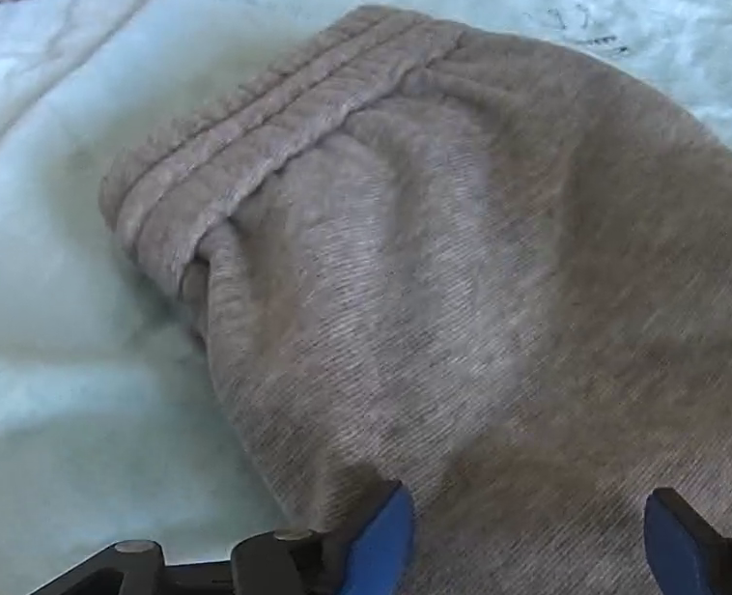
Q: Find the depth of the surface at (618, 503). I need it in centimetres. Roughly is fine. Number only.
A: 15
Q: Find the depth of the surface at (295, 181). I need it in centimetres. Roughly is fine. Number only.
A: 20
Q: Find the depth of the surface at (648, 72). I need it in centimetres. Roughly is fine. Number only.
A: 35
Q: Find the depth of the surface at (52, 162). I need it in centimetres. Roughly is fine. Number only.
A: 27
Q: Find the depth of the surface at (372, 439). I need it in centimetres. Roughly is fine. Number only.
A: 16
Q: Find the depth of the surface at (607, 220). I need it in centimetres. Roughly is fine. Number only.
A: 21
